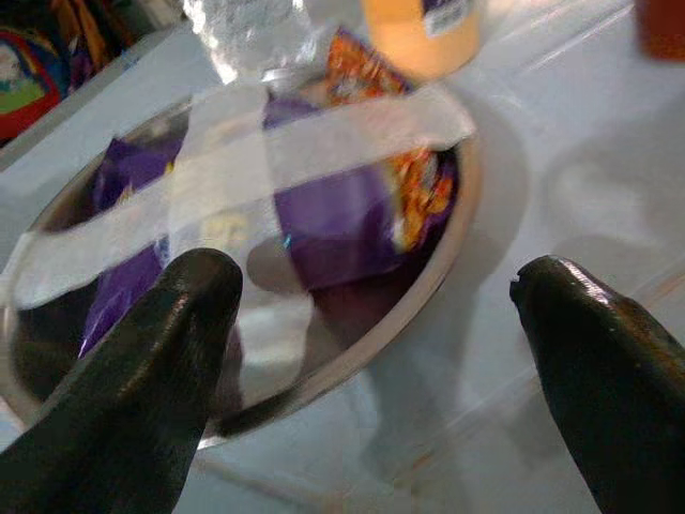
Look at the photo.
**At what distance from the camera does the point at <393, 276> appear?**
About 12.0 centimeters.

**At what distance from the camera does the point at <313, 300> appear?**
About 12.2 centimeters.

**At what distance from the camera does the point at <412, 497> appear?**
About 9.2 centimeters.

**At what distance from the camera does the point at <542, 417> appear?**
About 9.0 centimeters.

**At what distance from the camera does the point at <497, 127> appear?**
About 15.7 centimeters.

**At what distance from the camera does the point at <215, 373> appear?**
About 8.7 centimeters.

